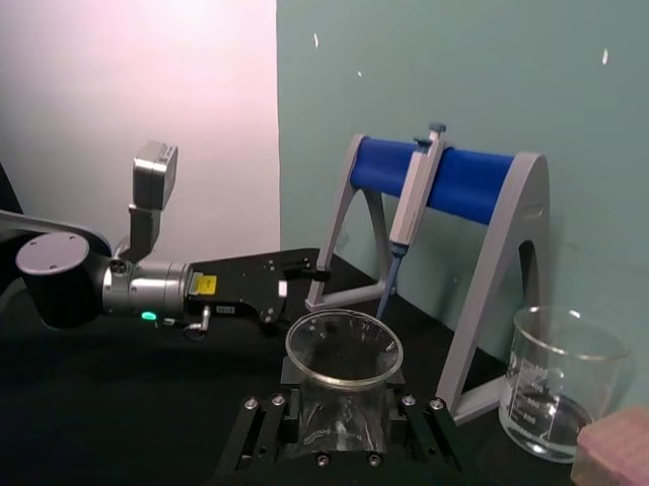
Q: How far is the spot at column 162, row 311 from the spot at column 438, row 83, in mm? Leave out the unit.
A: 465
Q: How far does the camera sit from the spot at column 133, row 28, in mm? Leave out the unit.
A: 882
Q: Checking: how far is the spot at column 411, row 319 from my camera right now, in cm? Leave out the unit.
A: 61.8
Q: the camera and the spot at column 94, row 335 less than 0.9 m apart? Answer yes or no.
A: yes
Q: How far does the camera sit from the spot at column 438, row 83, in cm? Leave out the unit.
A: 55.9
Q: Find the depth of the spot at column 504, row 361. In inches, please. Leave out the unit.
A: 20.2
